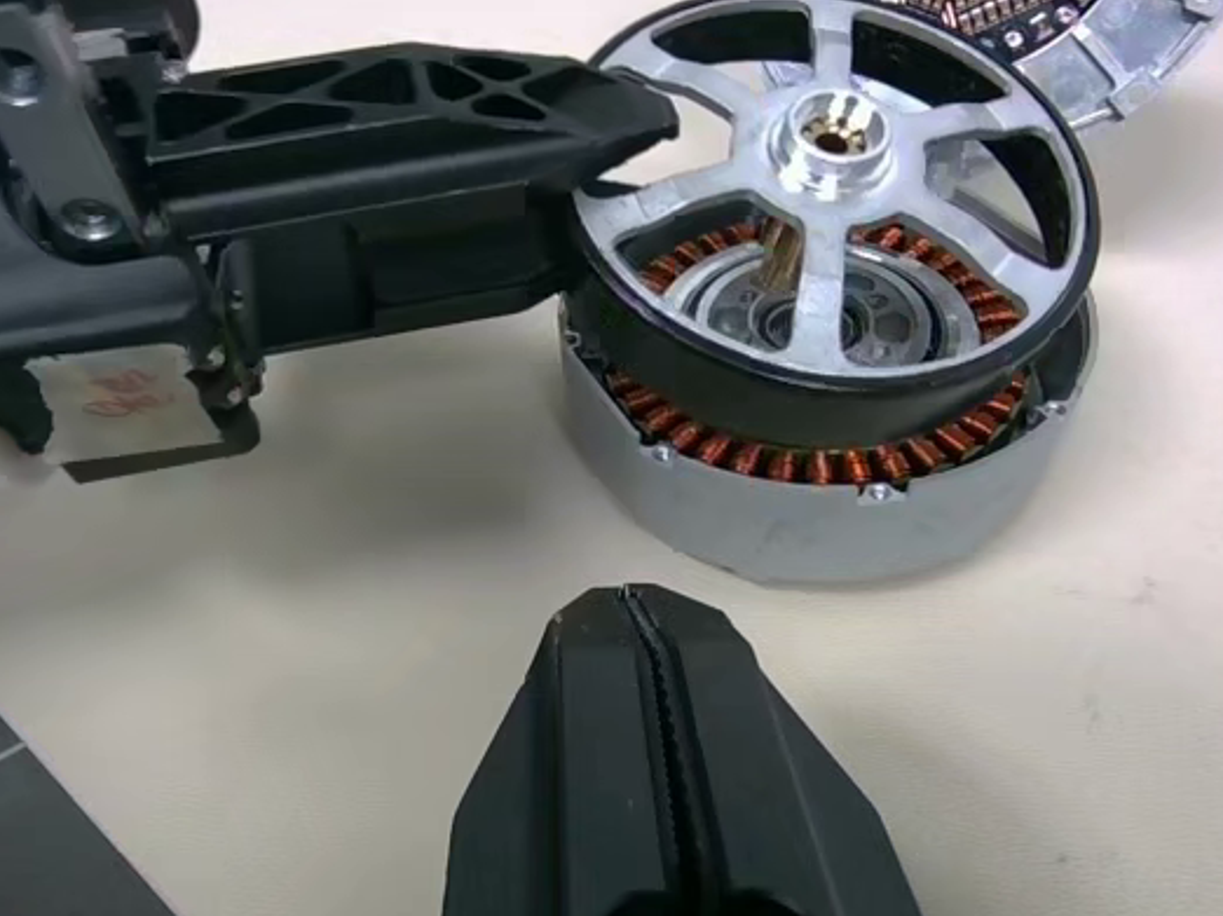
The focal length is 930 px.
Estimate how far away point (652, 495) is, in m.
0.159
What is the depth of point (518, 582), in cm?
17.0
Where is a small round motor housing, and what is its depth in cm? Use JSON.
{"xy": [823, 357], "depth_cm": 13.0}
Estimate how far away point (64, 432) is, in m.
0.124
